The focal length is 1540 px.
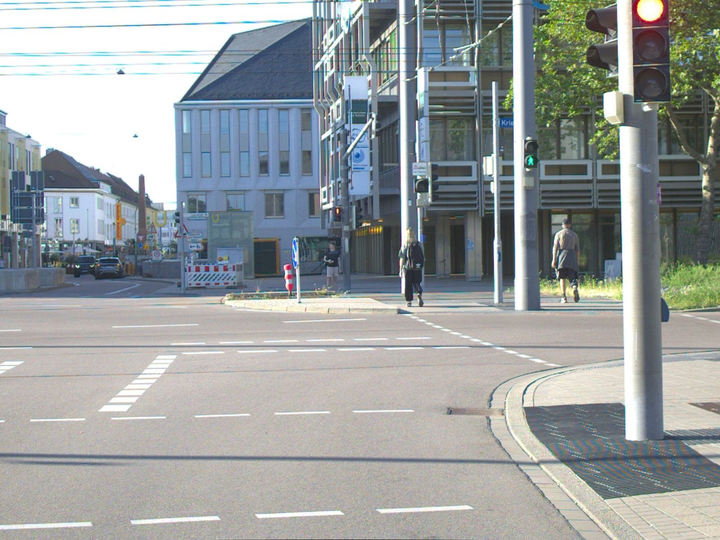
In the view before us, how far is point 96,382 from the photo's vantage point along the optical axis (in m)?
16.5

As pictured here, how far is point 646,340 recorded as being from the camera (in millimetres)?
22837

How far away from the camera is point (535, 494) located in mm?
9274

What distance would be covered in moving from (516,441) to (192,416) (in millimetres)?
2955

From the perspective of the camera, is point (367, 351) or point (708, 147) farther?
point (708, 147)

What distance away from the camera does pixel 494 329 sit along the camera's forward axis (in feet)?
81.2

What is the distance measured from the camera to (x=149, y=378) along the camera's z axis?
56.4 ft

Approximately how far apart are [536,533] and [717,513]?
1.10 meters

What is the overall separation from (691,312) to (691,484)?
19597mm

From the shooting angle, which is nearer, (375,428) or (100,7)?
(375,428)

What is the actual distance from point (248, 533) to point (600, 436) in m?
4.44

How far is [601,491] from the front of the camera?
9455mm

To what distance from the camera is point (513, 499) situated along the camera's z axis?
29.9ft

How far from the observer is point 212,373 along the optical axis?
17714 millimetres

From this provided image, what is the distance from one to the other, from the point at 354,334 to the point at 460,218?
51019 millimetres

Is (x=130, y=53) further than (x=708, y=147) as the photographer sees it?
No

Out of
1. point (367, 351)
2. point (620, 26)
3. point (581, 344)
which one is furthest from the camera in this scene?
point (620, 26)

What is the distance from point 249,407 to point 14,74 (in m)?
24.5

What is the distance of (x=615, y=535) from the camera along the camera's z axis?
26.8ft

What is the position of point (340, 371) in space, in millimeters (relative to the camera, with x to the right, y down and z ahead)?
(-222, 1172, 17822)

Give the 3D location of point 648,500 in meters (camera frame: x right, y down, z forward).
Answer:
(1.68, 1.33, 8.98)

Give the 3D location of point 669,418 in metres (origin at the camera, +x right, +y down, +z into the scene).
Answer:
(2.60, 1.24, 13.01)

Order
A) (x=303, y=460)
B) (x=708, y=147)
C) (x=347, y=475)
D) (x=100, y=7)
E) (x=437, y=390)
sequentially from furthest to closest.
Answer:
(x=708, y=147)
(x=100, y=7)
(x=437, y=390)
(x=303, y=460)
(x=347, y=475)
